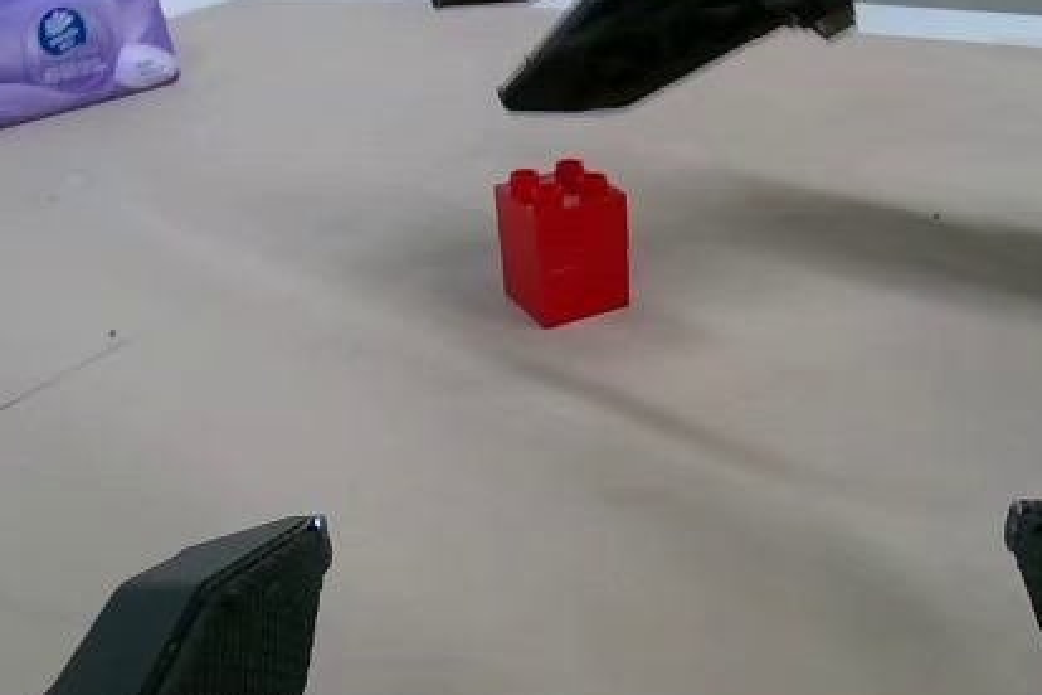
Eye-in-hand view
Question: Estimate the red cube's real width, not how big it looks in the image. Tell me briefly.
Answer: Width-wise, the red cube comes in at 0.040 m.

